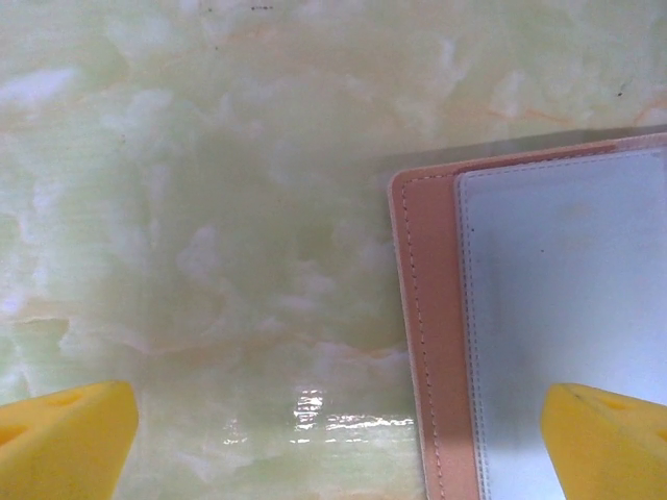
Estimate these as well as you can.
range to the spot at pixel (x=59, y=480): 7.1 centimeters
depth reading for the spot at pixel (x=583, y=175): 10.5 centimeters
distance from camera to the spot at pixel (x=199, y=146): 10.8 centimeters
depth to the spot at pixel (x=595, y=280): 10.8 centimeters
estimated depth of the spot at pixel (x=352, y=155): 10.9 centimeters
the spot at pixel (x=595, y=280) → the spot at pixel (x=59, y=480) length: 12.8 centimeters
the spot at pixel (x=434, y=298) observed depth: 11.1 centimeters
